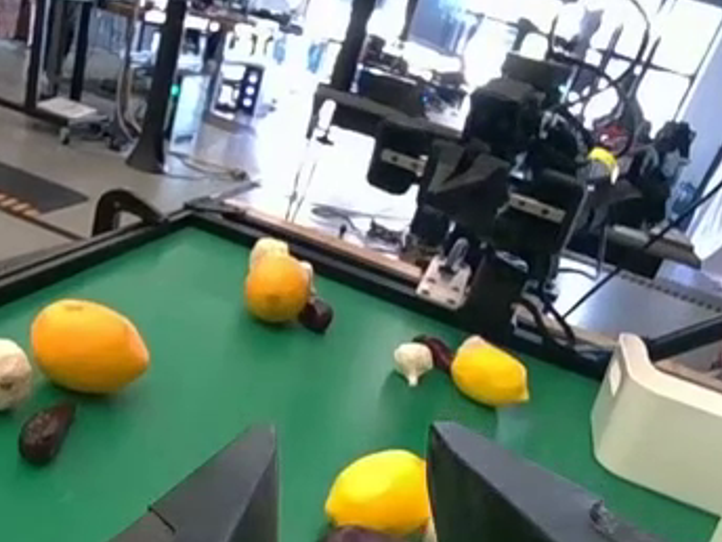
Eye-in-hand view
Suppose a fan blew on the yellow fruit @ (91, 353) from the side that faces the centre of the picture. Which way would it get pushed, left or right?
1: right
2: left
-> 2
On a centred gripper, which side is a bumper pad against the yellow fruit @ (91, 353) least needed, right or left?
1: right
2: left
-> 1
